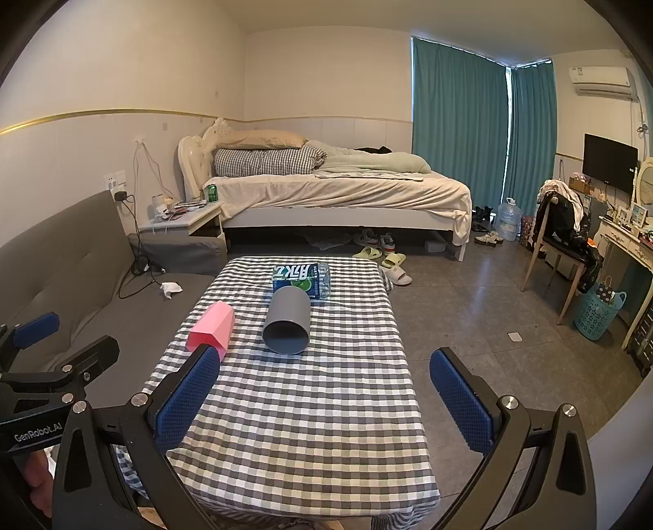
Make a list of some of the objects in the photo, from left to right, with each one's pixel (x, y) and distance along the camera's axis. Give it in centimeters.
1. white nightstand: [208, 216], 141.4 cm
2. green can: [212, 189], 147.1 cm
3. pink plastic cup: [214, 329], 33.6 cm
4. gray cylinder: [286, 329], 40.8 cm
5. plastic bottle: [314, 278], 46.7 cm
6. slipper: [368, 252], 184.0 cm
7. slipper: [392, 259], 171.2 cm
8. slipper: [396, 275], 152.6 cm
9. white bed: [438, 202], 159.6 cm
10. large water jug: [507, 221], 225.8 cm

